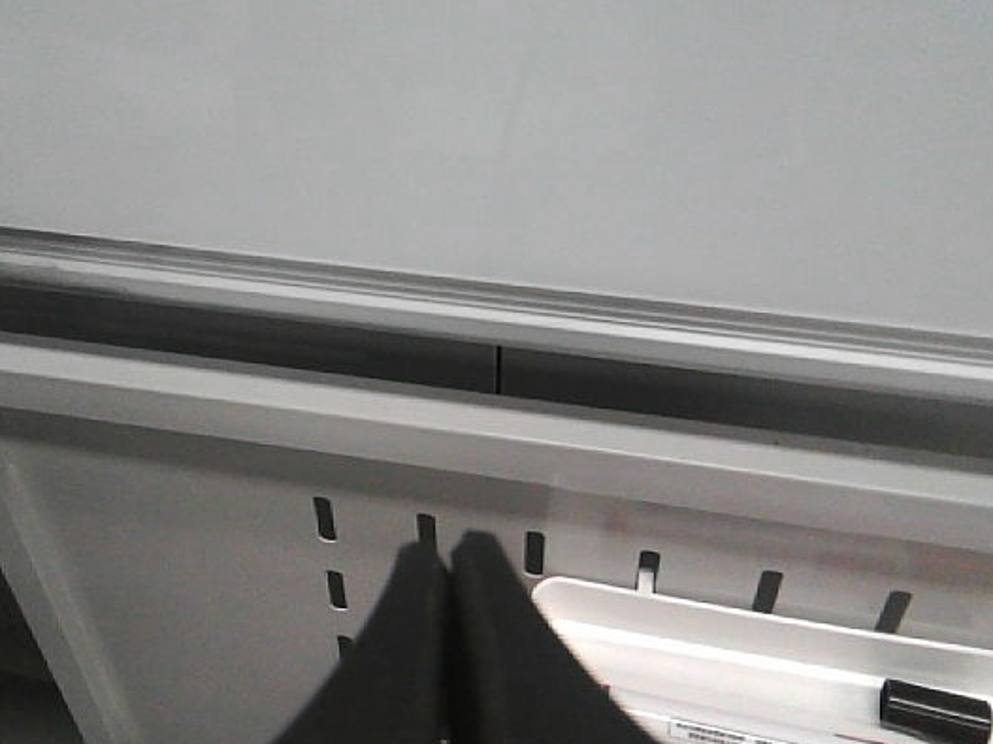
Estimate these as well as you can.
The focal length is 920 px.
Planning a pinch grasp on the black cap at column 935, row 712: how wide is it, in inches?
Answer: 0.7in.
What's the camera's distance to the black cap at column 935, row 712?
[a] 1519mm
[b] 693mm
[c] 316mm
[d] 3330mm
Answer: [c] 316mm
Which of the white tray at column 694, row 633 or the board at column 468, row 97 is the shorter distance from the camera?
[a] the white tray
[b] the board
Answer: [b] the board
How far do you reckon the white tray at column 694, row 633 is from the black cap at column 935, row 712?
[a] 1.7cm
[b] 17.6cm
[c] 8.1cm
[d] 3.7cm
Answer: [c] 8.1cm
